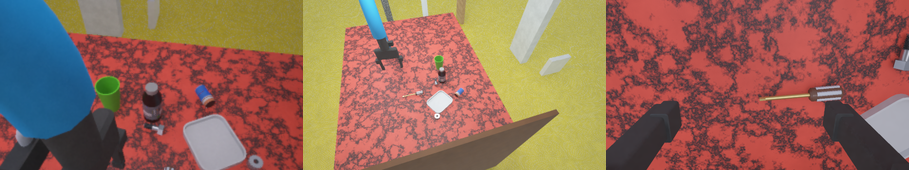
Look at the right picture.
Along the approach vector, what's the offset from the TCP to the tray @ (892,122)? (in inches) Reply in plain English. Along where the gripper points, the separation between its tips and the tray @ (892,122) is 7.9 in.
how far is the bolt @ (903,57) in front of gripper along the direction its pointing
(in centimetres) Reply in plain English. The forward offset of the bolt @ (903,57) from the gripper's fingertips along the gripper's axis is 18.8 cm.
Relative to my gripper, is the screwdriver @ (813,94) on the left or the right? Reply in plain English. Aligning the TCP with the screwdriver @ (813,94) requires a shift to the right.
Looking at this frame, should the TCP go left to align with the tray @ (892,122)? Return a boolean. false
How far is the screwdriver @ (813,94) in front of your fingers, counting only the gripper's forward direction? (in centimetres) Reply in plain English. In the gripper's forward direction, the gap from the tips to the screwdriver @ (813,94) measures 18.1 cm.
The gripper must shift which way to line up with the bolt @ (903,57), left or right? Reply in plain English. The side of the gripper that the bolt @ (903,57) is on is the right.
